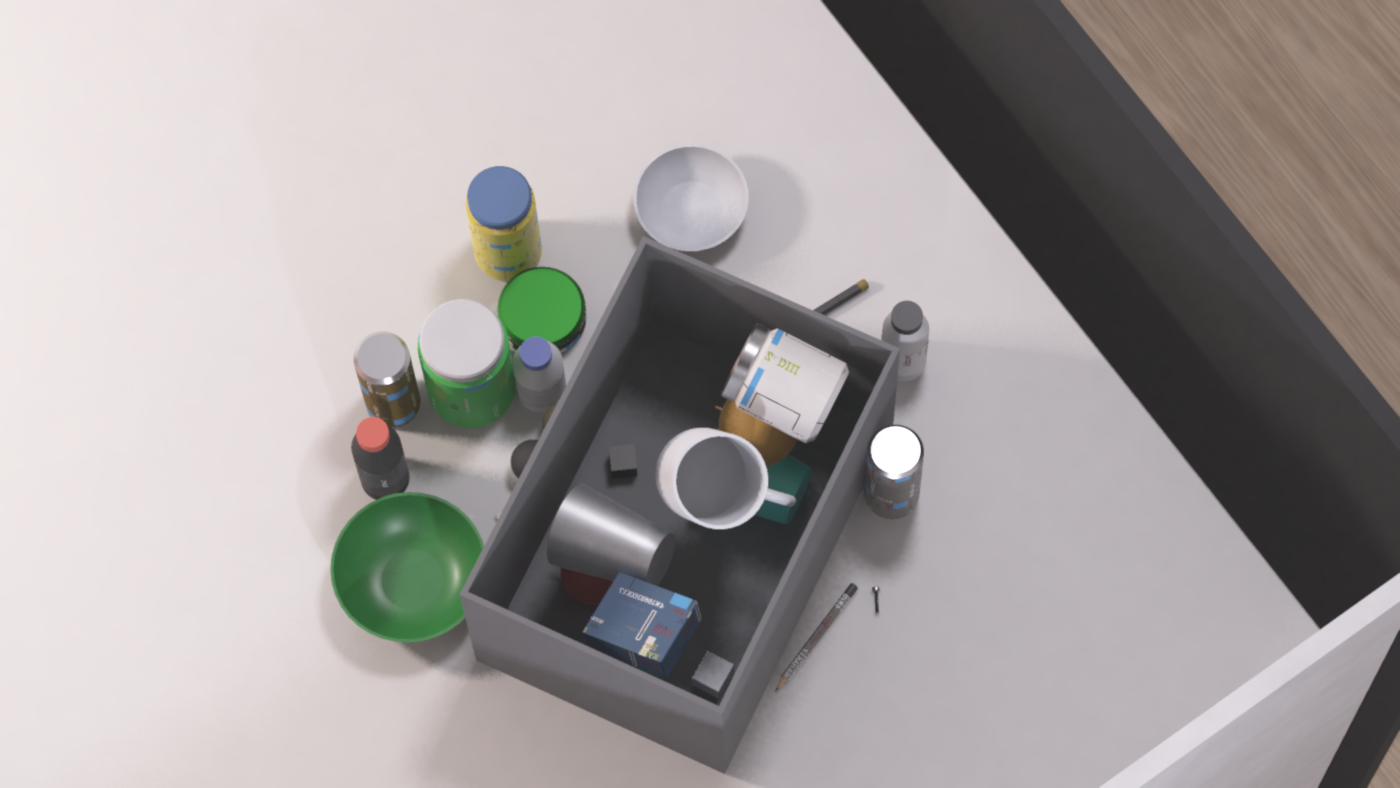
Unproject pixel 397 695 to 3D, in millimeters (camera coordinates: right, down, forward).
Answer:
(-285, 284, 3947)

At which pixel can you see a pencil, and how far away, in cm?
(842, 297), 406.1 cm

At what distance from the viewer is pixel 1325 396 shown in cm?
387.3

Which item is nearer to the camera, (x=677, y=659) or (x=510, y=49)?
(x=677, y=659)

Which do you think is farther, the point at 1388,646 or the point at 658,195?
the point at 658,195

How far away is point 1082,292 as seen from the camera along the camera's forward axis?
4.364 m

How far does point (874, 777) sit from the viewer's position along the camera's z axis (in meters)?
3.914

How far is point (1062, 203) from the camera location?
423.8 centimetres

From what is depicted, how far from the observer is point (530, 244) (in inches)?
158.10

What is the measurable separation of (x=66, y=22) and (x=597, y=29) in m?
0.531

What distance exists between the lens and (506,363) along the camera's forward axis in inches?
155.00

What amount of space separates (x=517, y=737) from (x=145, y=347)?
53.6 centimetres

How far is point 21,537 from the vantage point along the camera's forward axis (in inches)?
157.66

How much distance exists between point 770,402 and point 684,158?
38.5cm

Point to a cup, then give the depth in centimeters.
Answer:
(607, 539), 383.9 centimeters

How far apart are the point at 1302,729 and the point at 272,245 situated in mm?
1099

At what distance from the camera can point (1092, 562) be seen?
13.055 feet

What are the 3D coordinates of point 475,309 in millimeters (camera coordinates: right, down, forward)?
(-210, -79, 3921)
